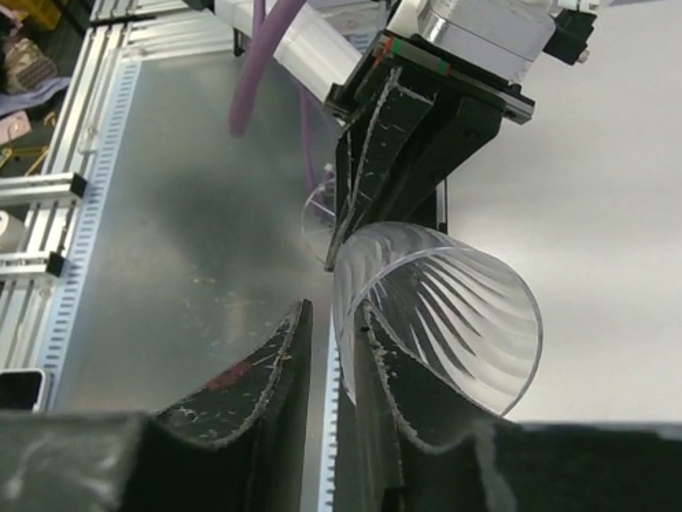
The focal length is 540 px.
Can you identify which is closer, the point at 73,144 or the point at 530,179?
the point at 530,179

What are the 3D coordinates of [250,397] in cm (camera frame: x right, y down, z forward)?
(-1.4, 2.2, 8.3)

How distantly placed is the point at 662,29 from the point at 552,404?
0.486 metres

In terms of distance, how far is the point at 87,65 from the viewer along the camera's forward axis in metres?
0.863

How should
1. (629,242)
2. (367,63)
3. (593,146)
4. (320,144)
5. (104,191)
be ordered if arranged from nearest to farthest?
(367,63) → (629,242) → (593,146) → (320,144) → (104,191)

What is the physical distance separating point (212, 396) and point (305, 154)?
63.0cm

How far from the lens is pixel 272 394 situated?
84mm

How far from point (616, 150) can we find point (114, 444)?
0.673 metres

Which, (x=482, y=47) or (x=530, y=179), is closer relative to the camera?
(x=482, y=47)

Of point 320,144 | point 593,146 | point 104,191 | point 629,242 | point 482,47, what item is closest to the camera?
point 482,47

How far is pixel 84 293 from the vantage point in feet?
2.283

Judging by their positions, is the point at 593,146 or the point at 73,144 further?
the point at 73,144

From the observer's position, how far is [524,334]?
5.77 inches

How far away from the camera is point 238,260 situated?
2.173 feet

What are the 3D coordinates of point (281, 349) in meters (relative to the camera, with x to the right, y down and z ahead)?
(-0.011, 0.018, 0.105)

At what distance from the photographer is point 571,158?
2.016ft

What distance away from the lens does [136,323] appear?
0.662m

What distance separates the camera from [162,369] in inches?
24.79

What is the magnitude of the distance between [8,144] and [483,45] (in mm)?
2156

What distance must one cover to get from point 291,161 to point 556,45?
53.8 centimetres

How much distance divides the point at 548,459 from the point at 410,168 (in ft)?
0.780

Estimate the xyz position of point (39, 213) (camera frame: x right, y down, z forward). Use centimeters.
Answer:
(-43.0, -6.1, 76.3)

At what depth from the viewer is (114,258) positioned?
0.705 meters
